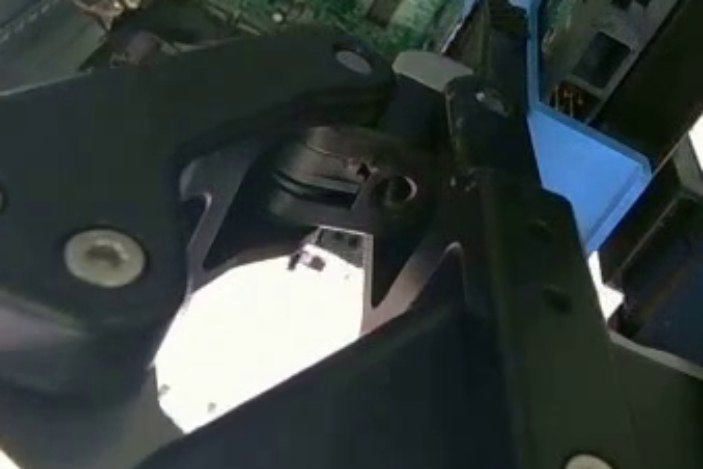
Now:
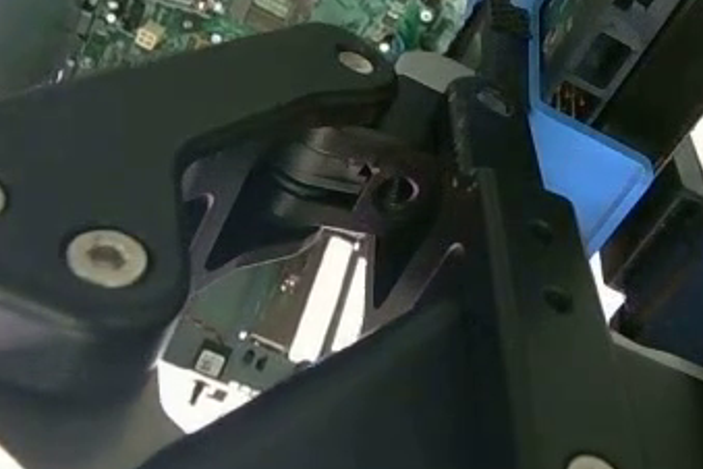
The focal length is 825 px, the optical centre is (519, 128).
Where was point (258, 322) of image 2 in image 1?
hidden
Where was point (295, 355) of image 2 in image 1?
hidden
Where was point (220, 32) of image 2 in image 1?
out of view
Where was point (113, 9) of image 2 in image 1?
out of view
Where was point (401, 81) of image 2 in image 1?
on the gripper
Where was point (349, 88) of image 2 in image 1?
on the gripper
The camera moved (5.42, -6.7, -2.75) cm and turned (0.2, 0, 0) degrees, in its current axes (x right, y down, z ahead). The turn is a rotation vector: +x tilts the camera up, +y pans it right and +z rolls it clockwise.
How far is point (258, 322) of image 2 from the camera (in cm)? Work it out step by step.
Same point in image 1: hidden, so can't triangulate
Depth ≈ 43.9 cm
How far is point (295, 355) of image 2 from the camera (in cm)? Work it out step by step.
Same point in image 1: hidden, so can't triangulate
Depth ≈ 43.9 cm
